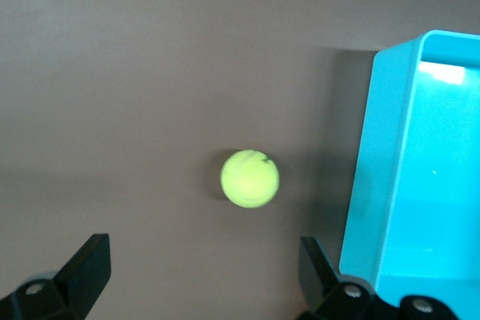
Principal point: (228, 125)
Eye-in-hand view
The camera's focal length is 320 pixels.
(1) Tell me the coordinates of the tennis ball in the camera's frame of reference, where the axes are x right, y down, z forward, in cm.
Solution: (2.3, 5.3, 35.2)
